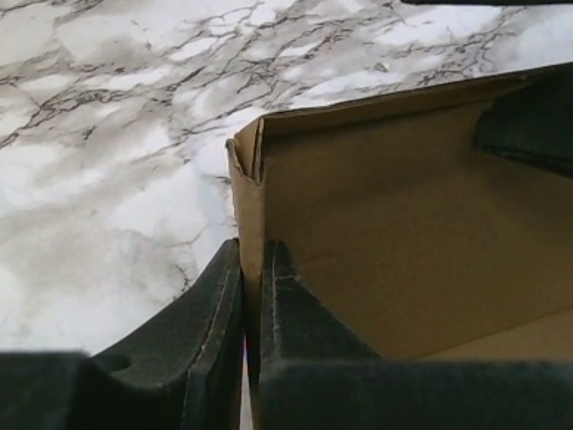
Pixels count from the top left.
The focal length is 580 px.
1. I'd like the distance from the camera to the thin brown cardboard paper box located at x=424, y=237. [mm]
167 millimetres
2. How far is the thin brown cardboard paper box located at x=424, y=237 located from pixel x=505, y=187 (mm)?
30 millimetres
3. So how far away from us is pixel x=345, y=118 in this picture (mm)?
139 millimetres
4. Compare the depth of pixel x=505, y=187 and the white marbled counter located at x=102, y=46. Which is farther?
the white marbled counter located at x=102, y=46
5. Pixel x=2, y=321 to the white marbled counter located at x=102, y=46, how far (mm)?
132 millimetres
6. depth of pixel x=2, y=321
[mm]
199 millimetres
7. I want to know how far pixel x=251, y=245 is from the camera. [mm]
124 millimetres
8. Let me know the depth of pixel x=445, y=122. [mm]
152 millimetres
